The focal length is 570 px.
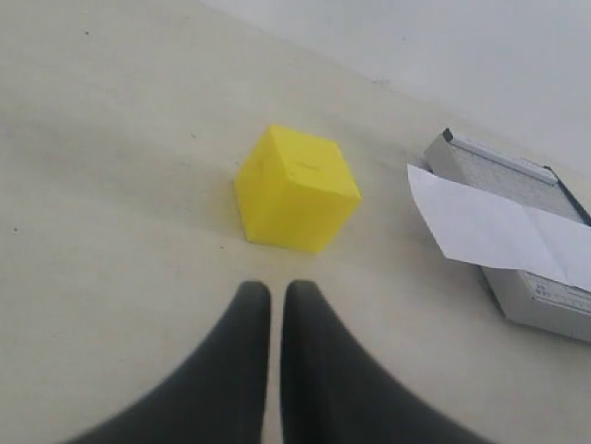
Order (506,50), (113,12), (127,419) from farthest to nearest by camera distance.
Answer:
(506,50) > (113,12) > (127,419)

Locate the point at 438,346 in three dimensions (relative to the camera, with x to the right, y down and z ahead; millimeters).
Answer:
(104, 90, 426)

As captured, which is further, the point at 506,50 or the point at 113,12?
the point at 506,50

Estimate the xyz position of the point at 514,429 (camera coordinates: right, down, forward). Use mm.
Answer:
(150, 141, 407)

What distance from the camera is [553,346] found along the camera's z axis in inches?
19.97

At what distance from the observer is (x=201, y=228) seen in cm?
38.1

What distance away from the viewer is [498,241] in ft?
1.668

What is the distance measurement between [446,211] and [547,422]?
0.579 ft

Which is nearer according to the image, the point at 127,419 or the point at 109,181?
the point at 127,419

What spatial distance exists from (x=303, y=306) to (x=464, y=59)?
0.688 meters

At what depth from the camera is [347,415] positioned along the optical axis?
0.229 feet

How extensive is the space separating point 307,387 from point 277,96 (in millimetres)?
512

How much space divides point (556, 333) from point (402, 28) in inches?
14.96

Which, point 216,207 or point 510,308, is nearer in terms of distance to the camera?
point 216,207

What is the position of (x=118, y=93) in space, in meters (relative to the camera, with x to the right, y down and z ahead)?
(-0.138, -0.100, 0.435)

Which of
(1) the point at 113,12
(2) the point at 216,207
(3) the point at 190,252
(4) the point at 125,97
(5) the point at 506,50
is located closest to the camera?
(3) the point at 190,252

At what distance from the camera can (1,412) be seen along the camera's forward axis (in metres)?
0.246

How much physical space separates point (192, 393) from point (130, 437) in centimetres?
1.3

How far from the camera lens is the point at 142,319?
0.311m

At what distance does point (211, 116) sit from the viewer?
481 millimetres

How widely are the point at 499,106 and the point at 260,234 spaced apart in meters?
0.519

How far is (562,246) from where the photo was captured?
0.571 metres

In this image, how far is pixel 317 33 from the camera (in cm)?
67.5
